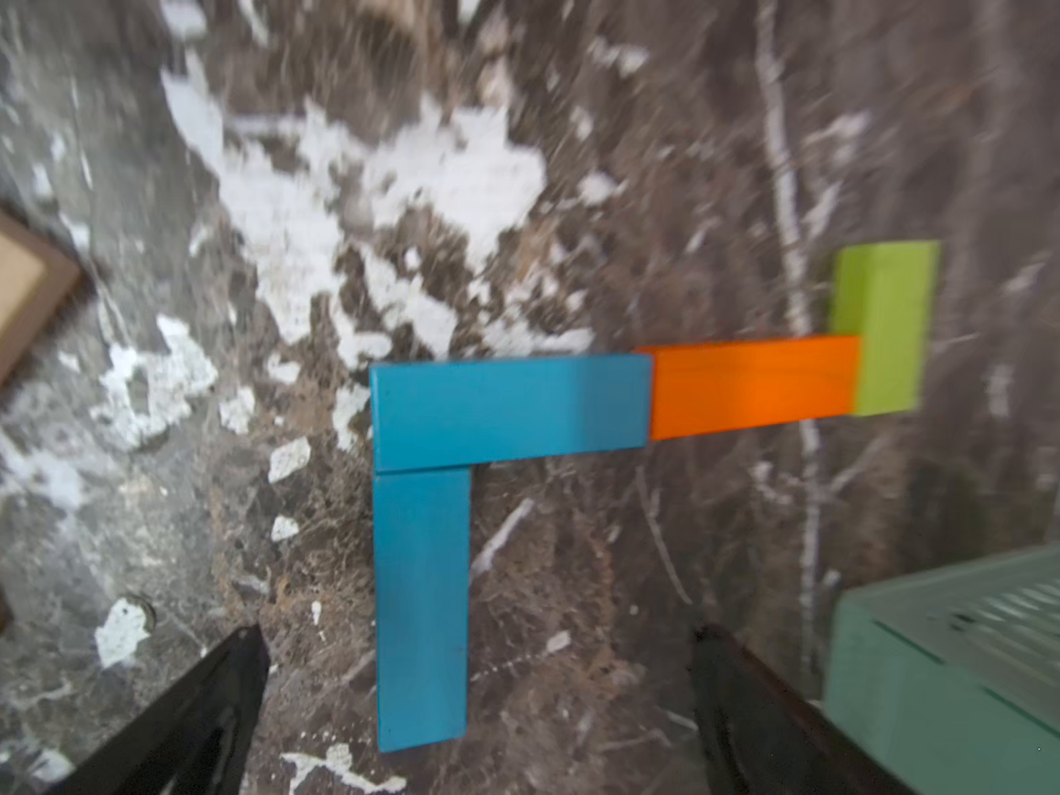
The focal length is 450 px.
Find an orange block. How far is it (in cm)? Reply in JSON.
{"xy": [721, 385], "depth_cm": 15.3}
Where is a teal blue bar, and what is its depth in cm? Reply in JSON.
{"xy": [421, 501], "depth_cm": 13.4}
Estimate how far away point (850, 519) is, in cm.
20.1
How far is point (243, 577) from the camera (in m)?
0.140
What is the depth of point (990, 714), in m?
0.158
